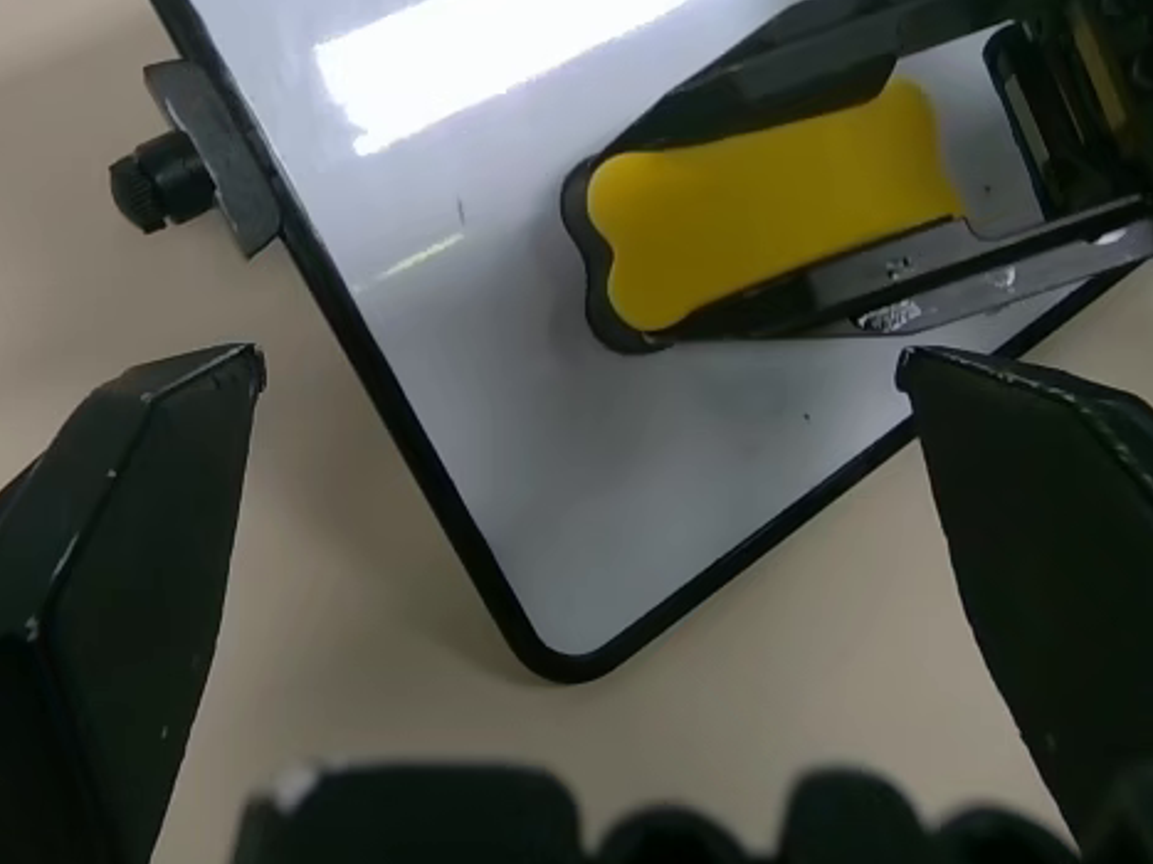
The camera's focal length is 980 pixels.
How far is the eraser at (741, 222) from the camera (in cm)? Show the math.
True size: about 5.8 cm
Opposite edges: (587, 262), (943, 170)
Apparent size = sqrt((943 - 587)^2 + (262 - 170)^2) = 368 px
Depth = focal length * true size / apparent size = 980 * 5.8 / 368 = 15.4 cm
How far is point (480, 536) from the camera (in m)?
0.155
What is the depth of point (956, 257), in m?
0.147
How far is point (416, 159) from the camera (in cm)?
15.2
